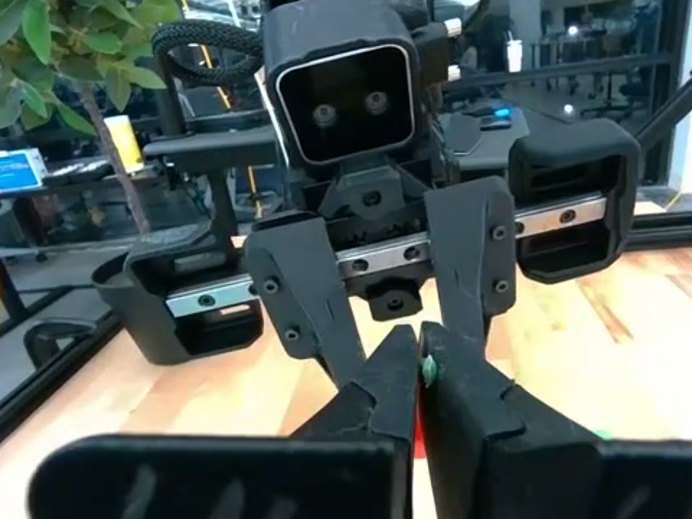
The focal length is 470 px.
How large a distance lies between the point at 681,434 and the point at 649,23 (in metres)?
3.81

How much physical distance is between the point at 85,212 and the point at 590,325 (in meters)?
3.88

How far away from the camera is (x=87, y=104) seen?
393mm

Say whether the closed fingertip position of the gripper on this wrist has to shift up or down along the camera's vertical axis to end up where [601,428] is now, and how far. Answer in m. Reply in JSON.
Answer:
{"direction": "down", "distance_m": 0.100}

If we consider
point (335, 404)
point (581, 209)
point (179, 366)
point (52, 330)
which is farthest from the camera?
point (52, 330)

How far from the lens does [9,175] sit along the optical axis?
1.99 metres

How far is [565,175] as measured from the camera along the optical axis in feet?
0.57

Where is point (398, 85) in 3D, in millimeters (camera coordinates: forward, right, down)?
(153, 17, -57)

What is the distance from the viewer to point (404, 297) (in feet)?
0.62

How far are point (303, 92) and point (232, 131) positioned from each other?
3.107 ft

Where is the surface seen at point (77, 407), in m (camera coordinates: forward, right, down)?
(0.438, -0.245, 0.135)

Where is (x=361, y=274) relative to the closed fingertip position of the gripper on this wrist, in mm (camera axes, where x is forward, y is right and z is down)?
(72, -11, -14)

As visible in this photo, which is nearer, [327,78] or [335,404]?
[335,404]

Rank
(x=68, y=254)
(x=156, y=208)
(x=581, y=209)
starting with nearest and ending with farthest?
1. (x=581, y=209)
2. (x=156, y=208)
3. (x=68, y=254)

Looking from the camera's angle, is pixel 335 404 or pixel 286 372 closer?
pixel 335 404

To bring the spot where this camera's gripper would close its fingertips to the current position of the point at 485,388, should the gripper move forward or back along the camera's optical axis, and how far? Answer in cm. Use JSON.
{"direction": "back", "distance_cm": 3.8}

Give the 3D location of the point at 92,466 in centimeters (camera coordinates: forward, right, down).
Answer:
(3.6, -1.9, 1.6)

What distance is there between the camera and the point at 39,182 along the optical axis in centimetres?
199.8

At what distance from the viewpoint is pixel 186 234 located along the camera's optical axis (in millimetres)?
175

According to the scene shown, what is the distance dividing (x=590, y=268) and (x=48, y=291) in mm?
3547

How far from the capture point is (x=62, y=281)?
3223mm

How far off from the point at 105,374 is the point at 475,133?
0.89 meters

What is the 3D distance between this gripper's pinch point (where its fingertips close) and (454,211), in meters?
0.06

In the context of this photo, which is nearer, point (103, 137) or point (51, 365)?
point (103, 137)

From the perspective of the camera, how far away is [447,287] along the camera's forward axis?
0.15 meters

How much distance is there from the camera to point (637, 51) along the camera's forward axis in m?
3.19

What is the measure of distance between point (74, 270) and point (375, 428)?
3854 mm
